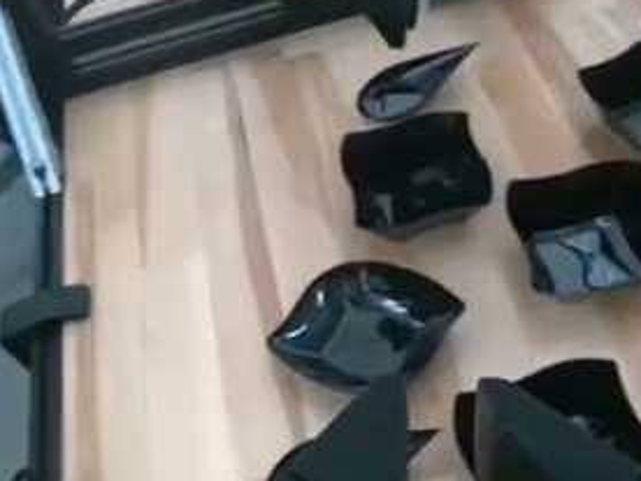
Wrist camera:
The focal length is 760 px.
**The point at x=147, y=217 or the leaf plate located at x=368, y=321, farther from camera?
Options: the point at x=147, y=217 | the leaf plate located at x=368, y=321**
the point at x=147, y=217

**Figure out whether the point at x=161, y=12 or the point at x=112, y=354 is nearer the camera.
Options: the point at x=161, y=12 | the point at x=112, y=354**
the point at x=112, y=354

**If you measured straight from the point at x=112, y=354 to the leaf plate located at x=368, y=321 with a ruler, what would you get?
Options: 114mm | 170mm**
170mm

**Does the camera see the point at x=363, y=101 from a shorter distance than the point at x=444, y=207?
Options: No | Yes**
No

**depth of the point at x=147, y=282
Options: 292mm | 520mm**
520mm

**how far away is the point at x=377, y=121 from the camera in this shot
Options: 198mm | 561mm | 944mm | 333mm**
561mm

**Estimate, in the real 3D scene, the distance from the point at x=161, y=12 to the point at x=377, y=121.
Options: 233mm | 118mm**
233mm

